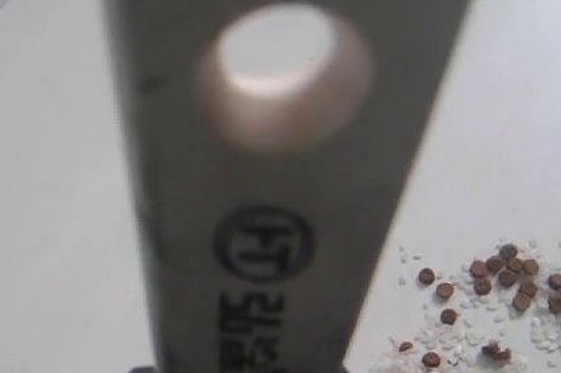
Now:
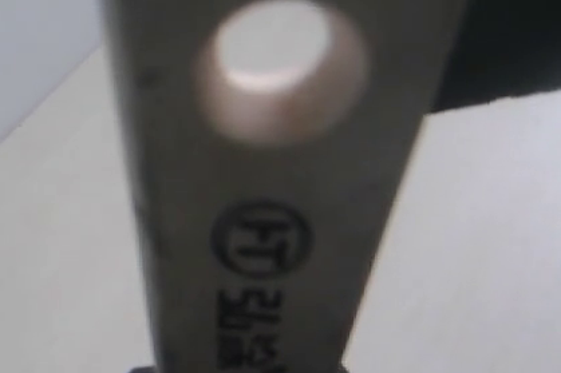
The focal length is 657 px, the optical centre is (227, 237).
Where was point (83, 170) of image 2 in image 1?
[92, 32]
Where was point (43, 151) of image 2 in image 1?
[47, 15]
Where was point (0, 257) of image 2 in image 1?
[15, 127]
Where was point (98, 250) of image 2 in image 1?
[117, 114]
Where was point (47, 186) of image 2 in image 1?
[56, 51]
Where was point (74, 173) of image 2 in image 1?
[83, 35]
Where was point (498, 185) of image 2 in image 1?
[539, 17]
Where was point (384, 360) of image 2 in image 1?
[424, 202]
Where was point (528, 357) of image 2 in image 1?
out of view
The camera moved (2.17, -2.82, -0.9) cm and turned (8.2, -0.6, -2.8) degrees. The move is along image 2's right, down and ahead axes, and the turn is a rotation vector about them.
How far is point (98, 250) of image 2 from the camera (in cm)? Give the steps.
Match in image 1: (117, 114)
Lens distortion: small
Without the rotation = (117, 114) rotated by (-8.2, 0.6, 2.8) degrees = (130, 205)
Disparity in y = 205 - 250 = -45 px
Pixels from centre = 205 - 237 = -32 px
Depth = (focal length * move down - pixels from centre * move ahead) / disparity = (657 * (-2.82) - (-32) * (-0.9)) / (-45) = (-1852.74 - 28.8) / (-45) = -1881.54 / (-45) = 41.8 cm
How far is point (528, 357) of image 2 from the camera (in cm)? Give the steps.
Match in image 1: out of view, so can't triangulate
Estimated depth: about 32.8 cm
